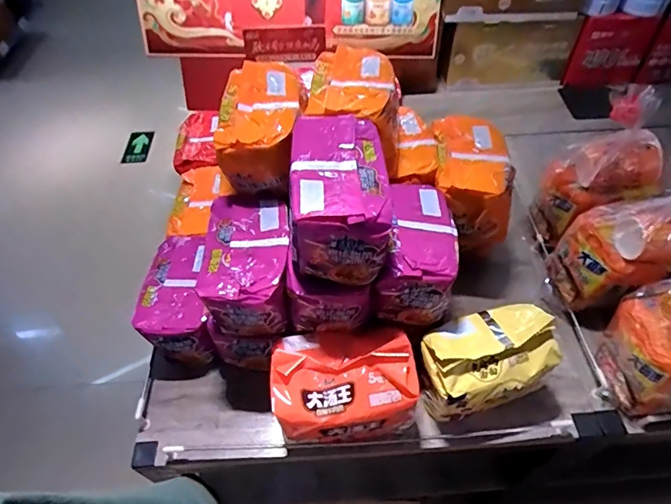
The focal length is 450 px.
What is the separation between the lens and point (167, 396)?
0.838m

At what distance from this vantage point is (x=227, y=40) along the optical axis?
1277 mm

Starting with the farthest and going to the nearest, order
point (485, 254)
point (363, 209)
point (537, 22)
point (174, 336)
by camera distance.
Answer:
1. point (537, 22)
2. point (485, 254)
3. point (174, 336)
4. point (363, 209)

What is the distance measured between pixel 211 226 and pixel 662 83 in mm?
1438

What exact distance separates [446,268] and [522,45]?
97.3 cm

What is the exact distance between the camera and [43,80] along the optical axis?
66.37 inches

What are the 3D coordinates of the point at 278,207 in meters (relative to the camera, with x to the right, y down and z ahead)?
(-0.094, -0.073, 0.750)

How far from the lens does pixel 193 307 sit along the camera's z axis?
0.812m

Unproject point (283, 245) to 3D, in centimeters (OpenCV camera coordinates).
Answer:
(-8.3, -1.0, 72.1)

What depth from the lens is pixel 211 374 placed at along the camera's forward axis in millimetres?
852

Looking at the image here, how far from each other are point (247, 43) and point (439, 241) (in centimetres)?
74.8

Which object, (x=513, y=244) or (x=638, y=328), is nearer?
(x=638, y=328)

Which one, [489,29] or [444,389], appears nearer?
[444,389]

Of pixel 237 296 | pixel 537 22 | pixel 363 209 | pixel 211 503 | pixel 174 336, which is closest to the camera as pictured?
pixel 211 503

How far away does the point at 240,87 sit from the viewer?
765 mm

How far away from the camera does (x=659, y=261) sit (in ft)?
2.526

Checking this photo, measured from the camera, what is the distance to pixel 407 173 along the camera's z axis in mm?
800

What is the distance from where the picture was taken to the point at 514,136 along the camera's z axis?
127.5 cm

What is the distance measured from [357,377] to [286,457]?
0.212 m

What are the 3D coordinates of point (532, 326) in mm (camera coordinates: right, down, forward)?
(303, 114, 700)

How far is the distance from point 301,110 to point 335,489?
2.805ft

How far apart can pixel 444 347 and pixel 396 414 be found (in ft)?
0.411

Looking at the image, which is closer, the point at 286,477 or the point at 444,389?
the point at 444,389
